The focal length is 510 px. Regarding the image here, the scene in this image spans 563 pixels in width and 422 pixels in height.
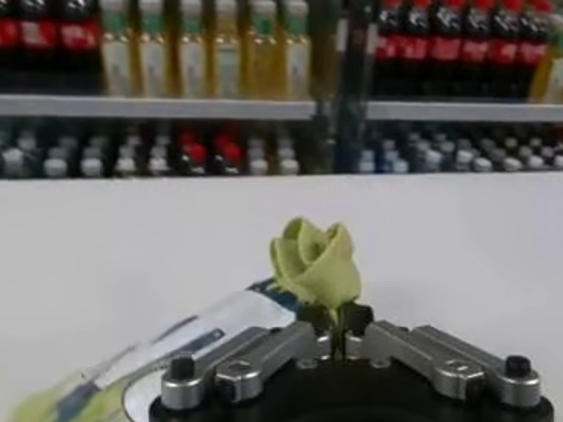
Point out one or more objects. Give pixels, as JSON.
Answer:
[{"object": "pinched cloth", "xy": [316, 258]}]

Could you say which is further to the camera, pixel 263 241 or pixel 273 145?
pixel 273 145

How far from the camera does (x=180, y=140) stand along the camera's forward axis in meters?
1.167

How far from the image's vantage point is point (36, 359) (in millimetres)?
343

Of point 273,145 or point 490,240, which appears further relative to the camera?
point 273,145

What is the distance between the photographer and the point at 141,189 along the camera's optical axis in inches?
21.57

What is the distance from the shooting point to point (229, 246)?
0.468m

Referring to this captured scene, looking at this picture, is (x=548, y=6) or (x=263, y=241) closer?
(x=263, y=241)

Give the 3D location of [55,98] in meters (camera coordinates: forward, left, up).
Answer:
(0.985, 0.435, 0.217)

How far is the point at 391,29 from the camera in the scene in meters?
1.033

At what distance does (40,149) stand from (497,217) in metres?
0.982

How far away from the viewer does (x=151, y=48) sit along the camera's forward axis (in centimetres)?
98.6

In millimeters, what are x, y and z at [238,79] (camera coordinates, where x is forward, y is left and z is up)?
(1034, 87, 271)

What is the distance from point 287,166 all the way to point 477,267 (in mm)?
714

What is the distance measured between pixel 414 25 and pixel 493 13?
0.625ft

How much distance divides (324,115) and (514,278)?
0.633 m

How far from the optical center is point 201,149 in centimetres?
110.8

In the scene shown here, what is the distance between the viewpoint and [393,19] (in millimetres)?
1024
